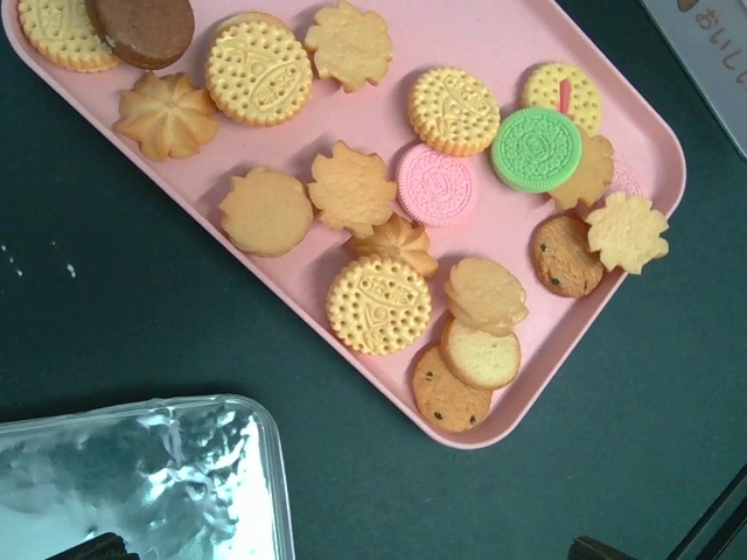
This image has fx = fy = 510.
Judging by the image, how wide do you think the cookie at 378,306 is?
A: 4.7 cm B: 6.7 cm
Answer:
A
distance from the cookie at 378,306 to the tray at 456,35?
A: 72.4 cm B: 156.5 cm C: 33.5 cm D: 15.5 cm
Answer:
D
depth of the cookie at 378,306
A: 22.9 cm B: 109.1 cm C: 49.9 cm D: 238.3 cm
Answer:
A
